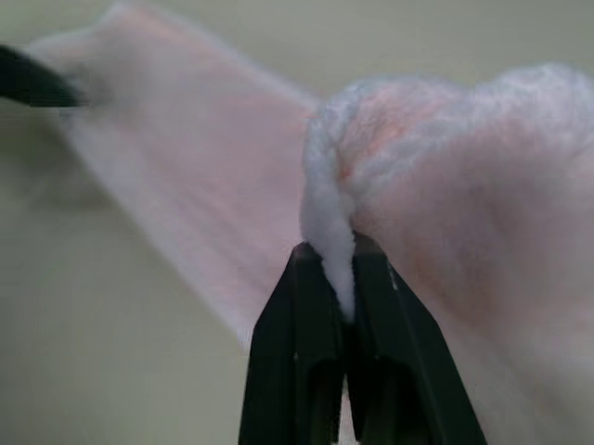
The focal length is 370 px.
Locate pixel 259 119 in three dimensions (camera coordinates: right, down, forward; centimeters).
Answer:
(-1.9, -5.9, 21.0)

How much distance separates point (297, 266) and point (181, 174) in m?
0.144

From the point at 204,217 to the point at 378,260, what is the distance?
0.127 meters

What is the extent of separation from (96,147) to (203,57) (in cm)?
9.3

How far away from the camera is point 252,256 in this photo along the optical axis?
0.166 meters

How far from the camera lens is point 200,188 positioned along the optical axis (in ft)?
0.625

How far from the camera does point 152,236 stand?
17.9 cm

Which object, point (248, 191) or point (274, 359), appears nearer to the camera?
point (274, 359)

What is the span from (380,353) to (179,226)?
0.142 metres

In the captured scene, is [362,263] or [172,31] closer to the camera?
[362,263]

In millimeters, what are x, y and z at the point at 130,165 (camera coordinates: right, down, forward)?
(-90, -32, 204)

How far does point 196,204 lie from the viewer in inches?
7.32

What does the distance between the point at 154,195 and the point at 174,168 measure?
19mm

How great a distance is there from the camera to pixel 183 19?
27.6 cm

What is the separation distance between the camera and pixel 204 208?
0.184m

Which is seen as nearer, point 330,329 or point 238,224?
point 330,329

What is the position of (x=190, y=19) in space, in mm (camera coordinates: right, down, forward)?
(-77, -153, 274)

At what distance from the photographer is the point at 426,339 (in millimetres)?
61

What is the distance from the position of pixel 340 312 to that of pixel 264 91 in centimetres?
18.6

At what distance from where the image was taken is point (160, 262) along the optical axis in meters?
0.171

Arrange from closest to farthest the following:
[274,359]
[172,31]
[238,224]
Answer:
[274,359], [238,224], [172,31]

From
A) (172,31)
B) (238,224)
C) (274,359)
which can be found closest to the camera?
(274,359)

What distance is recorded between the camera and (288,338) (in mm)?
61
